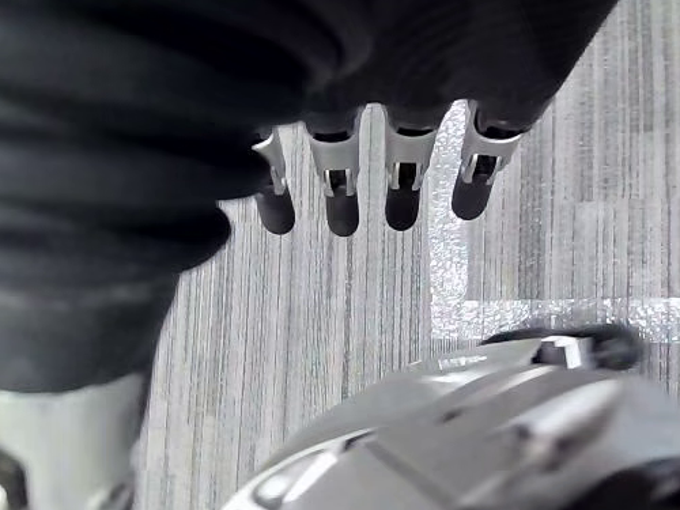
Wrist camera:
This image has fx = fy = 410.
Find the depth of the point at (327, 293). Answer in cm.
65.0cm
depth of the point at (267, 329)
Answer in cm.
68.3cm
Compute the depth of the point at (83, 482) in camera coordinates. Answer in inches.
2.6in
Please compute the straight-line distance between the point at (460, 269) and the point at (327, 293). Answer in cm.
20.6cm
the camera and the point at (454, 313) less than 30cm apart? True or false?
false
